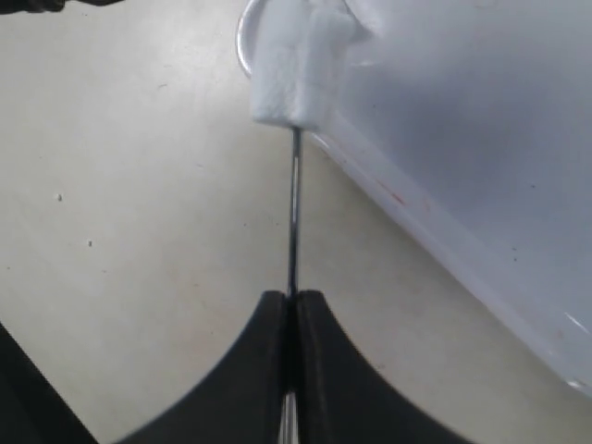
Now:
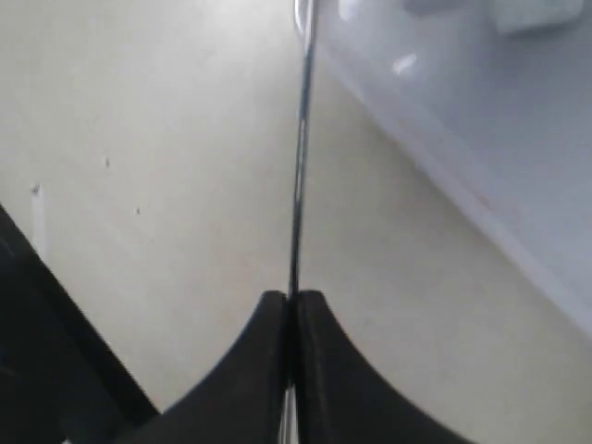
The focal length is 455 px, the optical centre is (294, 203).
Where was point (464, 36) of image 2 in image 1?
[379, 69]
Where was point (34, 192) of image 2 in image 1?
out of view
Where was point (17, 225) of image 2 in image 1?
out of view
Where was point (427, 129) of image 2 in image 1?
[355, 145]
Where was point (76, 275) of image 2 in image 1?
[20, 316]
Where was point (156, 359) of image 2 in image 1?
[105, 393]
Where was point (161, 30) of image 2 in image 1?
[116, 74]
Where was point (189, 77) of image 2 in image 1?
[143, 114]
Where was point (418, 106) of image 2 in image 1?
[346, 126]
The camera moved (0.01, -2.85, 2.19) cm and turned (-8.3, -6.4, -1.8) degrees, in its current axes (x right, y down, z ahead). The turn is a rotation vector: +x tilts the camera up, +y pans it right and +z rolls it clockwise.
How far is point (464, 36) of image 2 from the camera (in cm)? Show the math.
In image 1: (379, 69)
Lens distortion: small
With the camera's turn undone = (379, 69) rotated by (8.3, 6.4, 1.8) degrees = (445, -8)
Disparity in y = -8 - 36 = -44 px
Pixels from centre = -8 - 203 = -211 px
Depth = (focal length * move down - pixels from centre * move ahead) / disparity = (455 * (-2.85) - (-211) * 2.19) / (-44) = (-1296.75 - (-462.09)) / (-44) = -834.66 / (-44) = 19.0 cm
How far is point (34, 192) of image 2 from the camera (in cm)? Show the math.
In image 1: out of view, so can't triangulate
Estimated depth: about 38.4 cm
